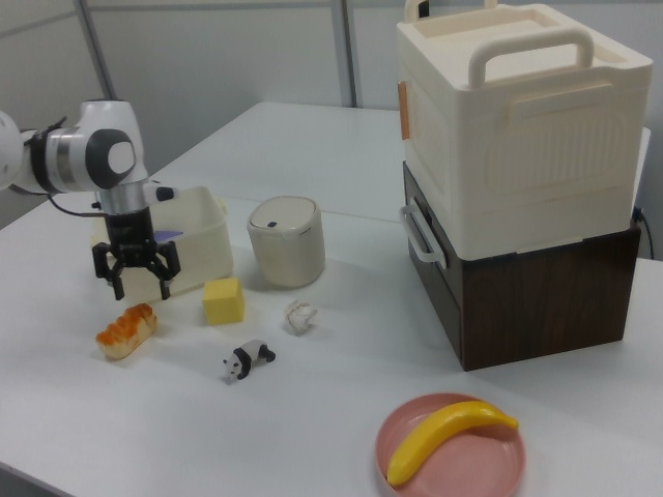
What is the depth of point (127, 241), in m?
1.049
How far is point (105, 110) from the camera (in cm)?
96.6
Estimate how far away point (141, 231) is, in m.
1.055
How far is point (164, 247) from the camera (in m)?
1.070
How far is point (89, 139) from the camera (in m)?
0.907
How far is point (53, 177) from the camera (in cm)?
91.9
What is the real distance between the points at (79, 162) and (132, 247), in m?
0.218
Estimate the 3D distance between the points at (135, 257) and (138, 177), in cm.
14.1
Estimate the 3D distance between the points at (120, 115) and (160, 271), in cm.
27.2
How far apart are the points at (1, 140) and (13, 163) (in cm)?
3.3
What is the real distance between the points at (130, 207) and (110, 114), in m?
0.152
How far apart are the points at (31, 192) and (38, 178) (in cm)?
4.5
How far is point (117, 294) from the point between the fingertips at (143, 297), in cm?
4.5
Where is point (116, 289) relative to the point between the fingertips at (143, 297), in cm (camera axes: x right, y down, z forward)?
-4.5, -1.6, -1.1
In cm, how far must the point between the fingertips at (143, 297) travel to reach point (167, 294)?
5.1
